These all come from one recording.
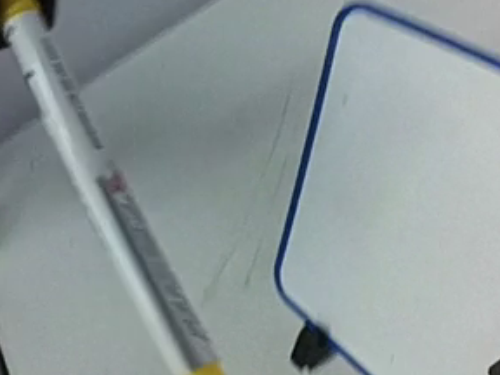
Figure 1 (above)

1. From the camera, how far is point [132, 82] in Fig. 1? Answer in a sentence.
The camera sees point [132, 82] in Fig. 1 at a depth of 27.3 inches.
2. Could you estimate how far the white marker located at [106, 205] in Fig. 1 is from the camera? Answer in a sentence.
The white marker located at [106, 205] in Fig. 1 is at a depth of 5.0 inches.
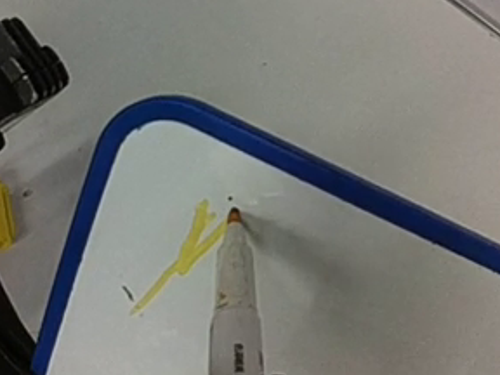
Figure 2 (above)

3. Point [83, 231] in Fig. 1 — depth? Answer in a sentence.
Point [83, 231] in Fig. 1 appears at a camera distance of 21.9 inches.
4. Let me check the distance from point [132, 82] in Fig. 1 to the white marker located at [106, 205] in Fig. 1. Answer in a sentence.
From point [132, 82] in Fig. 1 to the white marker located at [106, 205] in Fig. 1 it is 23.3 inches.
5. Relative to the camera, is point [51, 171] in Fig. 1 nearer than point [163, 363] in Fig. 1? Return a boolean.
false
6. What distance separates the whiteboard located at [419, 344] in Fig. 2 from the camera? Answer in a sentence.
From where the picture was taken, the whiteboard located at [419, 344] in Fig. 2 is about 5.7 inches away.
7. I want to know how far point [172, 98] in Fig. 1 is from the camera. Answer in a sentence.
Point [172, 98] in Fig. 1 is at a depth of 25.6 inches.
